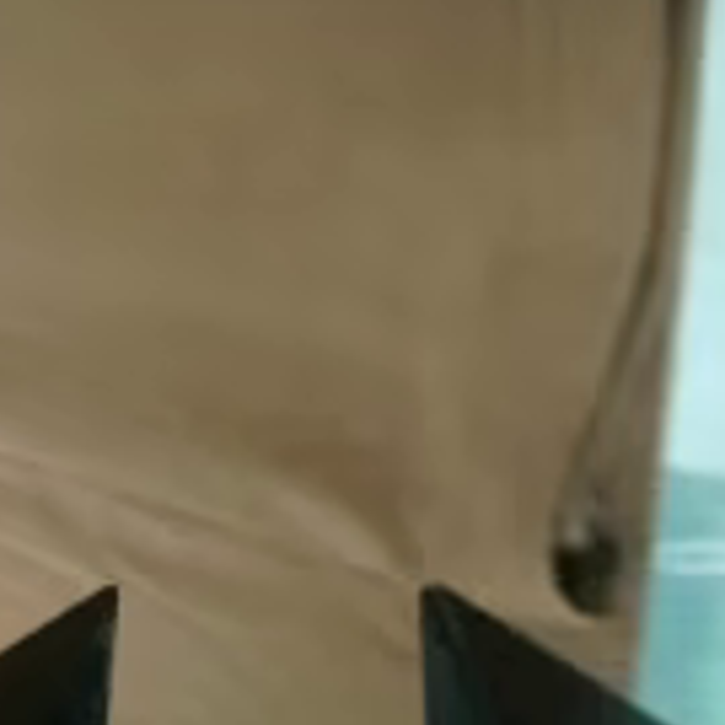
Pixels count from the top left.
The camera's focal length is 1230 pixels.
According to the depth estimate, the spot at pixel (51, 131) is 24.3 centimetres from the camera.
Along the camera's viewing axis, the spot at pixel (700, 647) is 24.2 centimetres out.
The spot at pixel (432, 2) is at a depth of 19.1 centimetres.
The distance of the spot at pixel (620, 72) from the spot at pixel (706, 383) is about 5.5 centimetres.
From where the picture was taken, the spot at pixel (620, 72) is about 18.4 centimetres away.
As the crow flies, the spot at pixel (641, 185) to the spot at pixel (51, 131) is 11.8 centimetres.
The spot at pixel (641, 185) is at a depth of 19.3 centimetres.
